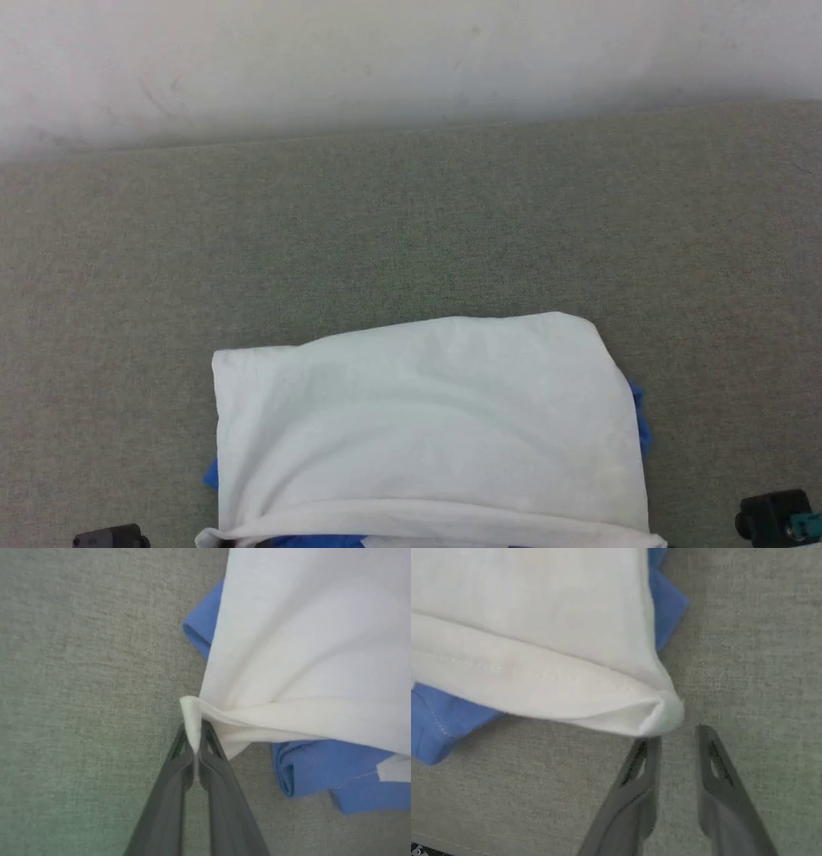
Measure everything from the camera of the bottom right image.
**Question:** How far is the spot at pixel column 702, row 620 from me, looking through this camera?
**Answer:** 0.104 m.

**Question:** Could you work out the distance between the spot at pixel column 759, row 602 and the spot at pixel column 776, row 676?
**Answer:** 0.023 m.

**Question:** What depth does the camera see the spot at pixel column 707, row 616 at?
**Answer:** 0.103 m.

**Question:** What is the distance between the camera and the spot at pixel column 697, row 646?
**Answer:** 0.105 m.

